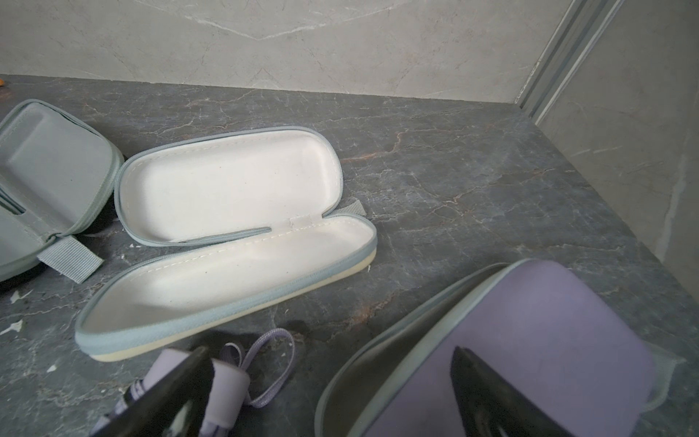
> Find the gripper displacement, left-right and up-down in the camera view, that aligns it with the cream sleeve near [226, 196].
Left 89mm and up 16mm.
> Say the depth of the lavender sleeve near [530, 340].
120mm.
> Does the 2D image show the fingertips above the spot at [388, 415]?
Yes.
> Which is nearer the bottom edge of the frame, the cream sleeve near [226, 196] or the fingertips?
The fingertips.
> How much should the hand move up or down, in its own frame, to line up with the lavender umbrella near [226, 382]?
Down 35mm.
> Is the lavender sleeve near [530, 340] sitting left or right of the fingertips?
Right.
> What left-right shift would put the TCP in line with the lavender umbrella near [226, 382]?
Left 55mm.
